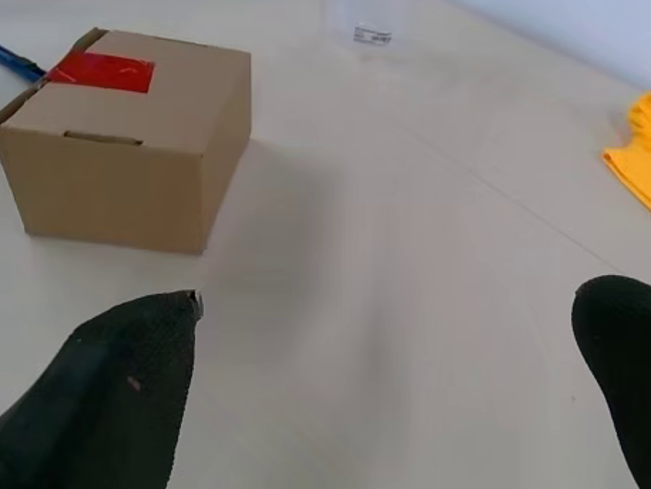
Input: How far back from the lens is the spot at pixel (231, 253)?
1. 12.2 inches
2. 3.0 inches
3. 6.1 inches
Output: 1
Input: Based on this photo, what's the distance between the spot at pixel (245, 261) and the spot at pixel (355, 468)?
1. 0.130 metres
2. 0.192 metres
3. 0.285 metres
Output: 1
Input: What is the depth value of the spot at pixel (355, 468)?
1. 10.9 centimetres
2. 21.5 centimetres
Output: 2
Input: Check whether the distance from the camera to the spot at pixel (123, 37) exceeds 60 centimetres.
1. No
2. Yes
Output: 1
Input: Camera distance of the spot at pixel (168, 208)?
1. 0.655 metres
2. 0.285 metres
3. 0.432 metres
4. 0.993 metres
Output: 2
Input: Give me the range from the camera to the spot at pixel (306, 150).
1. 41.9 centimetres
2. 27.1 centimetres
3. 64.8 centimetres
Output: 1
